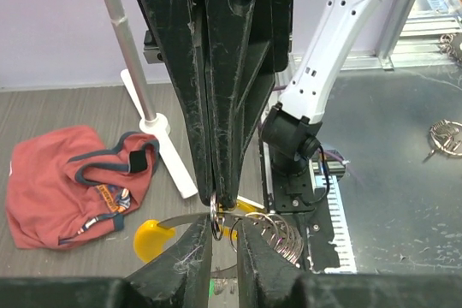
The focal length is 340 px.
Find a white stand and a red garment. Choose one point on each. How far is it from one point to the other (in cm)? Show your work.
White stand: at (157, 127), depth ≈ 65.7 cm
Red garment: at (70, 185), depth ≈ 58.8 cm
Difference across the image ≈ 18.0 cm
Depth difference = 65.7 - 58.8 = 6.9 cm
Distance = √(difference across the image² + depth difference²) = √(18.0² + 6.9²) = 19.3 cm
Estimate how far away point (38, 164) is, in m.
0.619
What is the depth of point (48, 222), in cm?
55.7
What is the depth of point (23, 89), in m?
0.780
